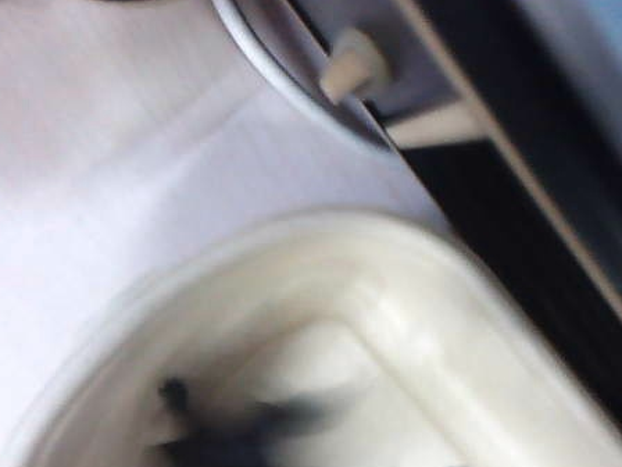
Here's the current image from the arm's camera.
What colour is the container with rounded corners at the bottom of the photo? Cream or off-white.
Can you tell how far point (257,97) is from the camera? 0.166 m
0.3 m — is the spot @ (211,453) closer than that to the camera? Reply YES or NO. YES
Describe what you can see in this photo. A blurry close-up shows a pale, round-cornered container with a dark, unclear object inside it, resting on a whitish surface. Behind it is part of a curved white rim, and a black strip with a thin tan edge runs diagonally down the right side. A small beige piece sticks out near the top.
